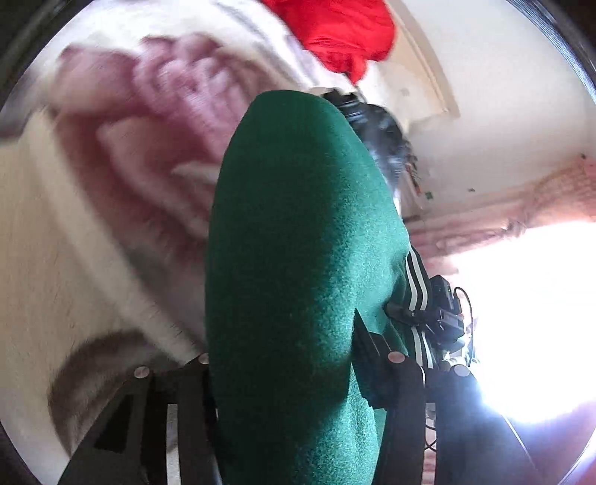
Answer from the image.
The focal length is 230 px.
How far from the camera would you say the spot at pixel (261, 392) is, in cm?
About 6.6 centimeters

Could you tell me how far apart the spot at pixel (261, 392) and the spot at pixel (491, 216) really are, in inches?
About 71.0 inches

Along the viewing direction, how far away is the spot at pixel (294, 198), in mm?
About 89 millimeters

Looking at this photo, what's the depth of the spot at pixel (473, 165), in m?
About 1.329 meters

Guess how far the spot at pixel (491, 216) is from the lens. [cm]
About 118.8 centimeters

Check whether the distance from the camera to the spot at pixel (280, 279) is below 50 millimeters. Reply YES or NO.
NO

